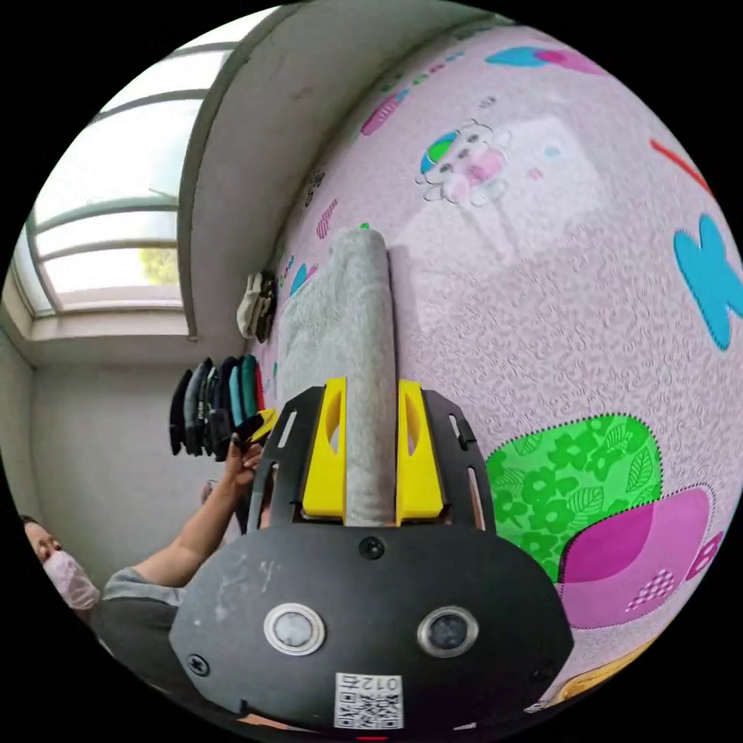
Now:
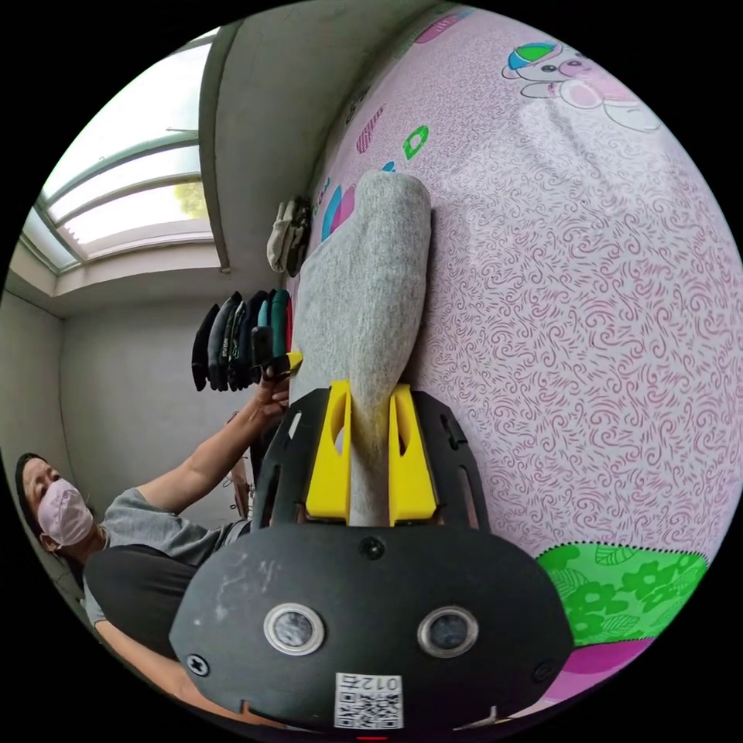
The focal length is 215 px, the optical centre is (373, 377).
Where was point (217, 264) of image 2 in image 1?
[185, 332]
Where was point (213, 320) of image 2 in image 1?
[188, 384]
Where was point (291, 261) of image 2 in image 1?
[260, 329]
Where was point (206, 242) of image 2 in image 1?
[175, 310]
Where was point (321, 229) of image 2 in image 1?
[292, 292]
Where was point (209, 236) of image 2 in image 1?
[178, 304]
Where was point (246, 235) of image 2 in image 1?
[214, 303]
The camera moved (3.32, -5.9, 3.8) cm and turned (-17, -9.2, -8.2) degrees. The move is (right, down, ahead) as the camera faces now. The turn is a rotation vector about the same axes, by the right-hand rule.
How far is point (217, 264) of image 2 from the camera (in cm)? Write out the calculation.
In image 1: (185, 332)
Lens distortion: too large to triangulate
Depth ~ 125.8 cm
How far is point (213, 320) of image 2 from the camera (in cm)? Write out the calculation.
In image 1: (188, 384)
Lens distortion: too large to triangulate
Depth ~ 82.7 cm
